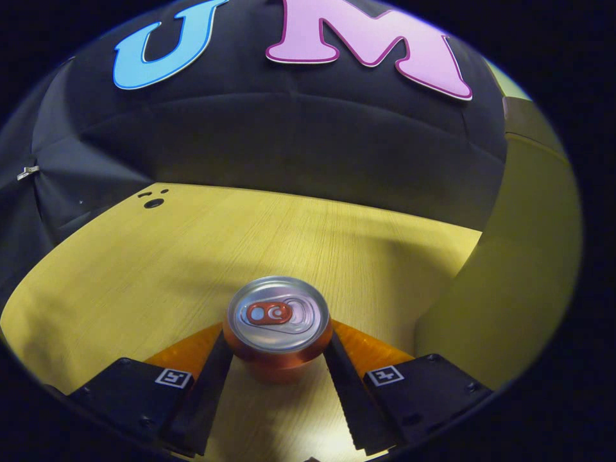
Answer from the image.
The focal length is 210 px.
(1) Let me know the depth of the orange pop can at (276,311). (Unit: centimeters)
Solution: Its depth is about 10 cm.
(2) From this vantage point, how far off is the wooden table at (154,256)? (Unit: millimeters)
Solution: The camera is 263 mm from the wooden table at (154,256).
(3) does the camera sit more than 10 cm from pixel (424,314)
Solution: Yep
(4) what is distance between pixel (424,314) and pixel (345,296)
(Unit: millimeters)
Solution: My estimate is 120 mm.
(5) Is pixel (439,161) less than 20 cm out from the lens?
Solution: Nope
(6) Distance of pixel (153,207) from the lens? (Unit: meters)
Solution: About 0.40 m.
